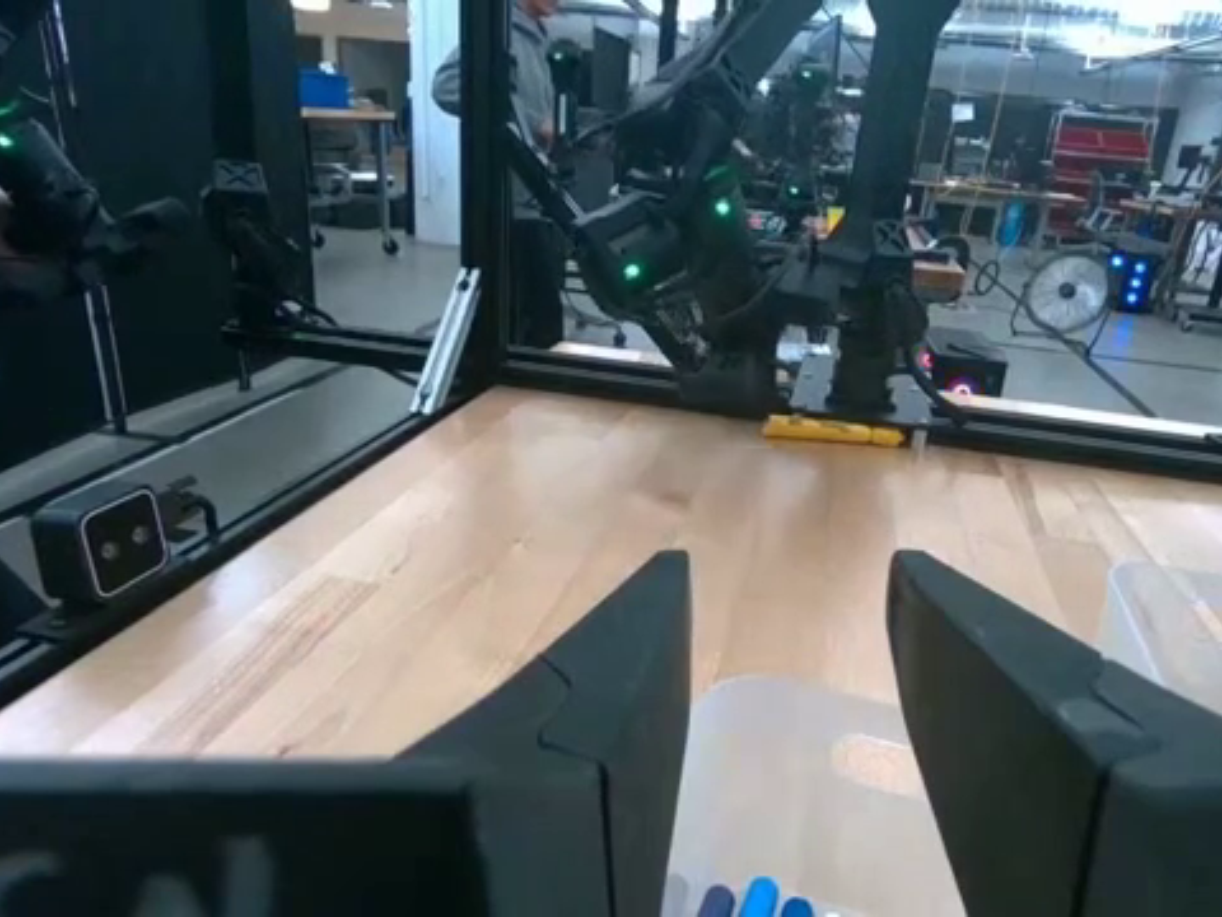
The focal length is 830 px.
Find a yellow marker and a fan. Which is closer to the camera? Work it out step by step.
Yellow marker: at (787, 429), depth ≈ 71.9 cm
Fan: at (1065, 294), depth ≈ 361.9 cm
Comparison: 71.9 < 361.9
Closer: yellow marker
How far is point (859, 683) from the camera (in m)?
0.408
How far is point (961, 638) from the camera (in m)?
0.079
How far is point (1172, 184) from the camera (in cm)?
398.2
